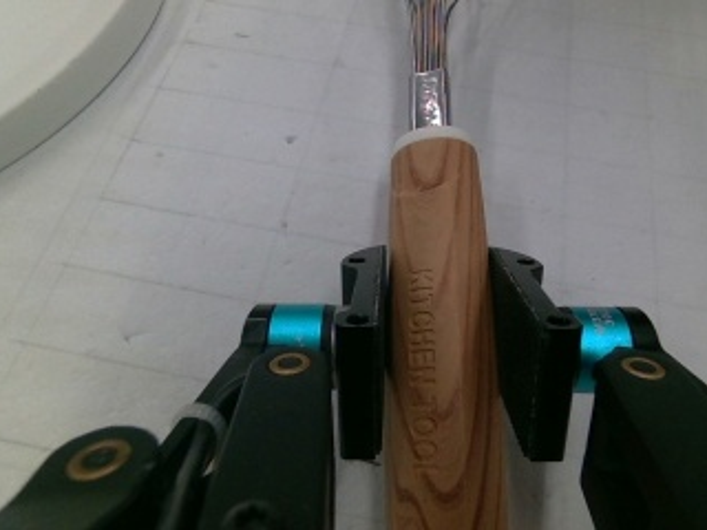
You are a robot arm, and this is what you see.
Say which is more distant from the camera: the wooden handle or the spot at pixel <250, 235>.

the spot at pixel <250, 235>

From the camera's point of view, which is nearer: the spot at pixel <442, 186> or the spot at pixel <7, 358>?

the spot at pixel <442, 186>

